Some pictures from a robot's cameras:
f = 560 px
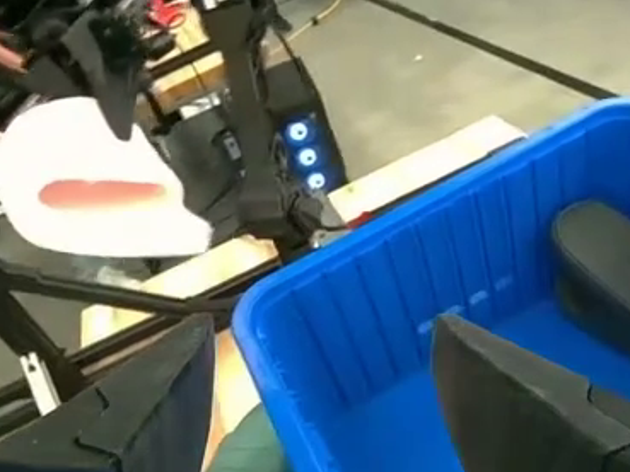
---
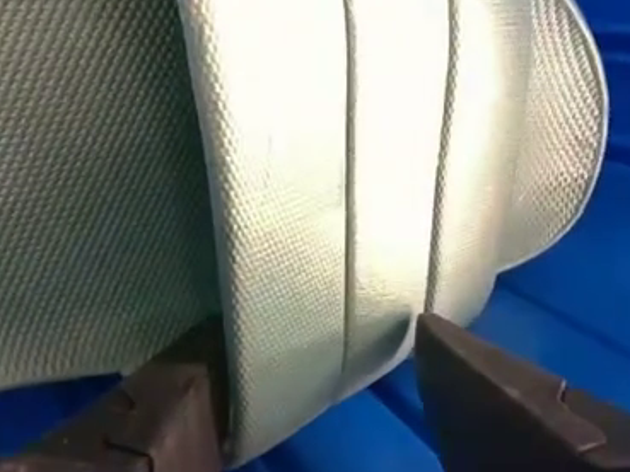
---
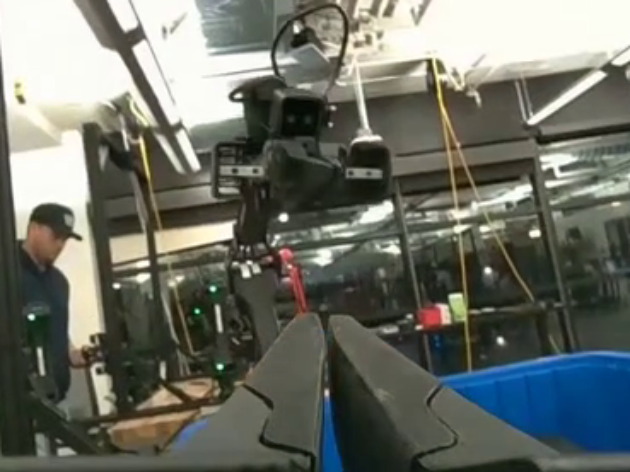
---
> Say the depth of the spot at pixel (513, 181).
about 18ft
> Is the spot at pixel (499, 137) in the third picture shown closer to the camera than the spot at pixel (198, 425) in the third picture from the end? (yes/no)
no
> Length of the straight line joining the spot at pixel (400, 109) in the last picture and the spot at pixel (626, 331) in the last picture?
about 10ft
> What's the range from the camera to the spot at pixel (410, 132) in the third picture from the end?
about 9ft
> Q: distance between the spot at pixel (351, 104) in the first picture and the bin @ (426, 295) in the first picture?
about 9ft
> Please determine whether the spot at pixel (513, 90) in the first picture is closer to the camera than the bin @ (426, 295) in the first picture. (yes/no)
no
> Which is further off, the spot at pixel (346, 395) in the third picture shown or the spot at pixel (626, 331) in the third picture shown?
the spot at pixel (626, 331) in the third picture shown
